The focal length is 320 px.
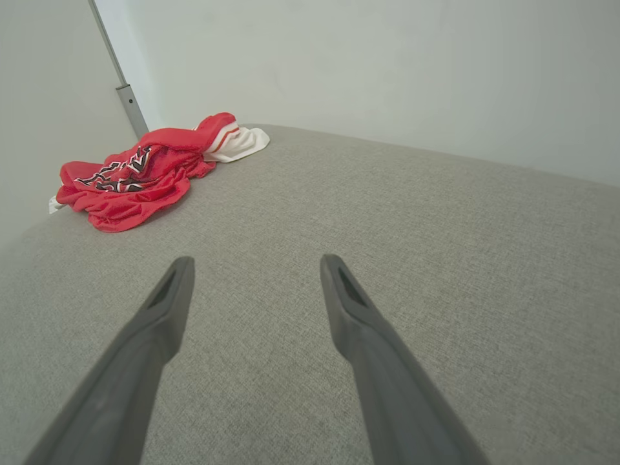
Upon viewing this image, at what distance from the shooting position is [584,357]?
0.164 m

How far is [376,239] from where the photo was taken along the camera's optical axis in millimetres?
247

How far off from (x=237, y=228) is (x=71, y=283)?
0.169 m

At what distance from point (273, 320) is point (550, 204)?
23.6 centimetres

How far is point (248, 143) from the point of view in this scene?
42.5cm

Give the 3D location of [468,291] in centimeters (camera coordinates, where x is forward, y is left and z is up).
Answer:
(20.2, -9.6, -3.6)

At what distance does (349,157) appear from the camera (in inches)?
14.79

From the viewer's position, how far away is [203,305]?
0.218 metres

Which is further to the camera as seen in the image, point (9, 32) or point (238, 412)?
point (9, 32)

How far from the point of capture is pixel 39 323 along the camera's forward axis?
24.0 centimetres

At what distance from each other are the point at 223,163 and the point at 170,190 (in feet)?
0.273

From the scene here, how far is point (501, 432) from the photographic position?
141 mm

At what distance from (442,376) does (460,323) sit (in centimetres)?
3.6

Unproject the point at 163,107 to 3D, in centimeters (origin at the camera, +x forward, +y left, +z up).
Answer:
(99.5, 47.5, 40.7)

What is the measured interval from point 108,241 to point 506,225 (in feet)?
1.175

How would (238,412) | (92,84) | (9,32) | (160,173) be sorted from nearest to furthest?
(238,412) < (160,173) < (9,32) < (92,84)

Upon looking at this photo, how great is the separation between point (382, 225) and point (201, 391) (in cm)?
17.9

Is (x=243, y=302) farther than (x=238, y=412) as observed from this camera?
Yes

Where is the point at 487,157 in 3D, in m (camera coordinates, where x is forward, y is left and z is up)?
(0.509, -0.261, 0.111)

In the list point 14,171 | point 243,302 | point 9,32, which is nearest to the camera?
point 243,302

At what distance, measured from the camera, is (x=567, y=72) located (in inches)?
16.08

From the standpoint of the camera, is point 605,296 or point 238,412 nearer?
point 238,412

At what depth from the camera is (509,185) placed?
0.298m
